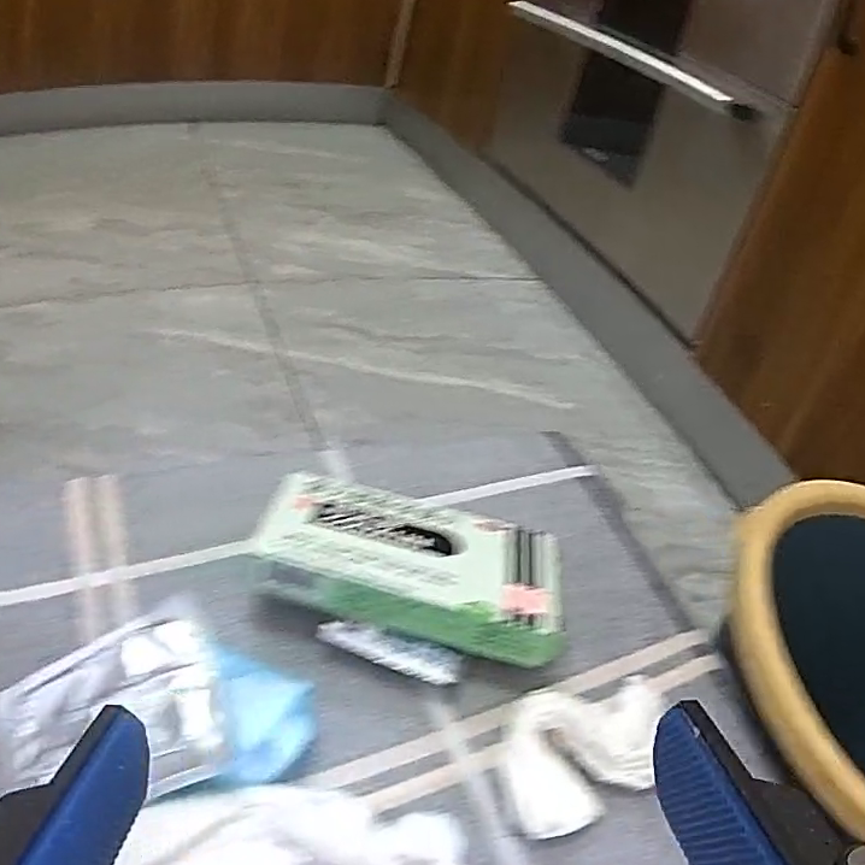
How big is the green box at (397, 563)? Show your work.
Real size ≈ 13.1 cm
Opposite edges: (258, 526), (562, 608)
Apparent size = sqrt((562 - 258)^2 + (608 - 526)^2) = 315 px
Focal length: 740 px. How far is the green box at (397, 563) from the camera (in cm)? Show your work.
Depth = focal length * real size / apparent size = 740 * 13.1 / 315 = 30.8 cm
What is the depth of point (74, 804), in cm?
8.4
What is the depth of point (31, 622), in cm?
28.2
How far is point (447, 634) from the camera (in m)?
0.30
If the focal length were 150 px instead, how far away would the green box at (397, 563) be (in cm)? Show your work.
Depth = focal length * real size / apparent size = 150 * 13.1 / 315 = 6.2 cm
